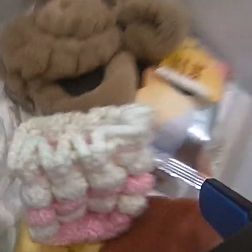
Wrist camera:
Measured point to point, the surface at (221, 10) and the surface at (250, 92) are 8.8 centimeters apart.
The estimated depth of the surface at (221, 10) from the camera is 23.2 centimeters.
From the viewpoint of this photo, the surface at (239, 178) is 24.7 centimeters away.
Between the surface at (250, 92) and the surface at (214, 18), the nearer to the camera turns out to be the surface at (214, 18).
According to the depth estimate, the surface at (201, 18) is 24.8 centimeters from the camera.
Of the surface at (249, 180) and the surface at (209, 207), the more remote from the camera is the surface at (249, 180).
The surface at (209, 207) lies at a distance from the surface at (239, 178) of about 13.7 centimeters.
